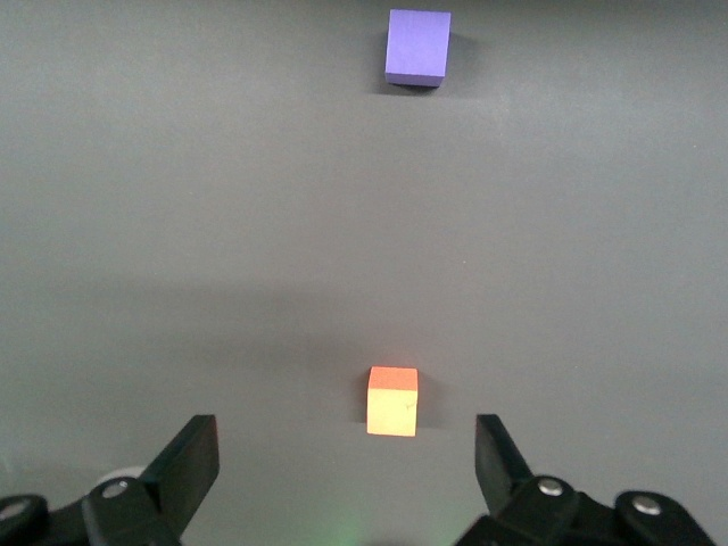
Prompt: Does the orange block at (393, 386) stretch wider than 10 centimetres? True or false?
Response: False

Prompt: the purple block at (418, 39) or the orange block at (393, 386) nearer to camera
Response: The purple block

